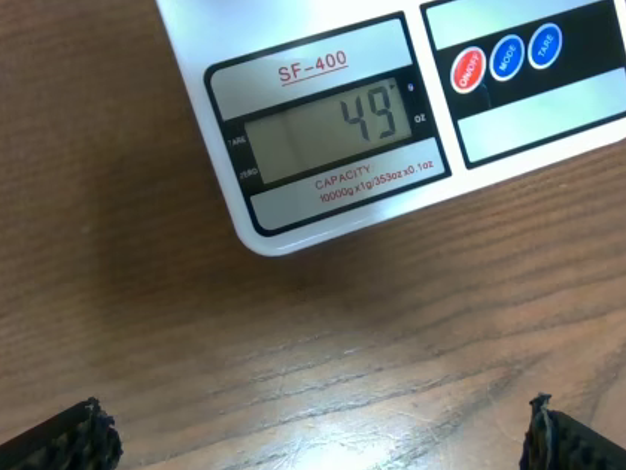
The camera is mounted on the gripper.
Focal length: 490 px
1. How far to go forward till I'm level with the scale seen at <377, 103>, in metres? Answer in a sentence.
In the pointing direction, the distance still to close between the jaws and the scale seen at <377, 103> is 0.091 m.
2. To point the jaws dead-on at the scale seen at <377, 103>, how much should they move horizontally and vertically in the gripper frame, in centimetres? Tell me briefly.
Go 1.8 cm to the right and 5.1 cm up.
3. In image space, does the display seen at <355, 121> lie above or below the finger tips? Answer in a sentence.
The display seen at <355, 121> appears above the finger tips in the image.
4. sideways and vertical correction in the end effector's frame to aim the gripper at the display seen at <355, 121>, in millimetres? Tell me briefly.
Move 11 mm to the right and 46 mm up.
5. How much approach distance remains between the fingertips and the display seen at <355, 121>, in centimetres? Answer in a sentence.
The approach-axis offset between the TCP and the display seen at <355, 121> is 8.8 cm.
